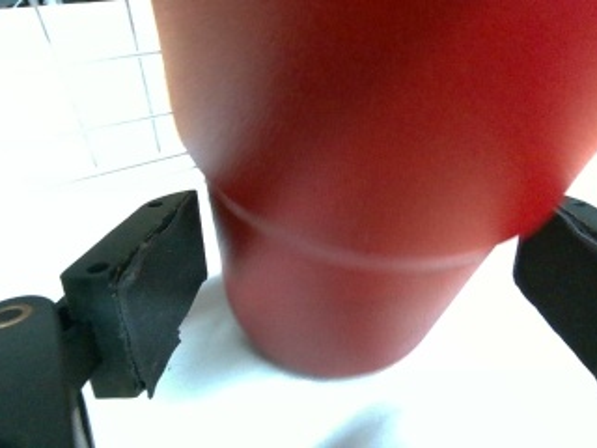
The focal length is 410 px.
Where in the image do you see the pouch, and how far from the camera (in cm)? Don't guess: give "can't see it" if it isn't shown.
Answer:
can't see it
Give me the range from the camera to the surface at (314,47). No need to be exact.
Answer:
5 cm
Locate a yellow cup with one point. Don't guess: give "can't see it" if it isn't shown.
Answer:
can't see it
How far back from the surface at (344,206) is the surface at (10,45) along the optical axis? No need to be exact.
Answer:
19 cm
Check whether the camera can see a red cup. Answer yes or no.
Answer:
yes
